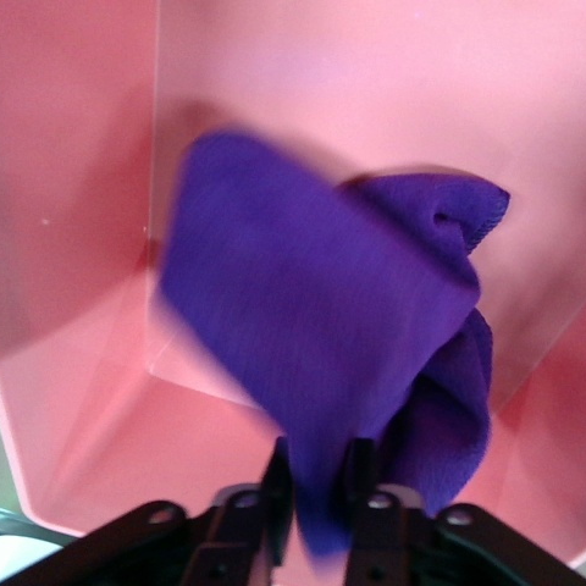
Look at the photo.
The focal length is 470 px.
the cloth seen at column 333, row 318 distance along gripper axis (centimetres) ... 1.4
offset from gripper axis to the cloth seen at column 333, row 318 (centimetres; use signs: + is right and up) ... (0.2, 5.0)
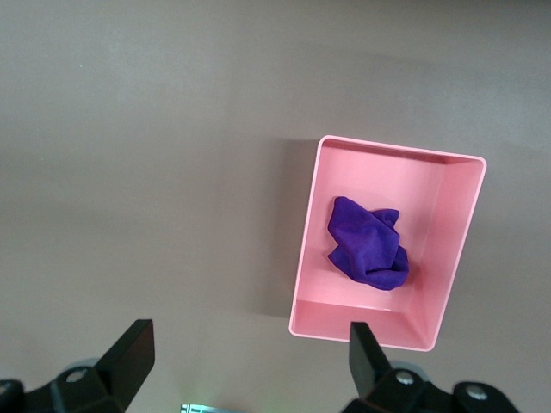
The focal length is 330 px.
the cloth seen at column 368, row 244 distance along gripper axis (centimetres) ... 39.3
